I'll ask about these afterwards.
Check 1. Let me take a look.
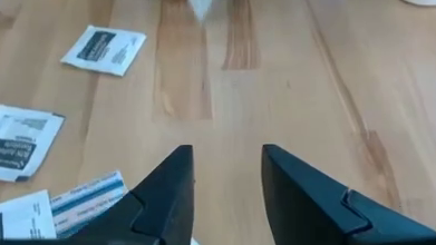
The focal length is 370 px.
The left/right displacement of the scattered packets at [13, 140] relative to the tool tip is 13.8 centimetres left.
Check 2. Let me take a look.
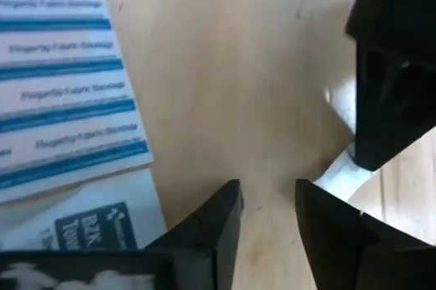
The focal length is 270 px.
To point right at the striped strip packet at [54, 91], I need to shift 7.1 centimetres left and 4.3 centimetres up.
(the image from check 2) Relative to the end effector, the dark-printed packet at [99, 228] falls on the left.
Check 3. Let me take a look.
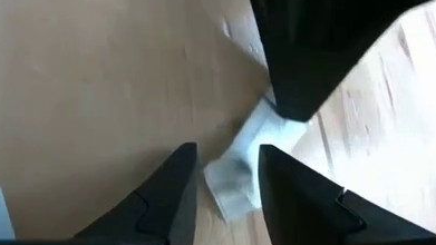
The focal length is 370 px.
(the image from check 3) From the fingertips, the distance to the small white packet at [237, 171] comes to 0.5 centimetres.
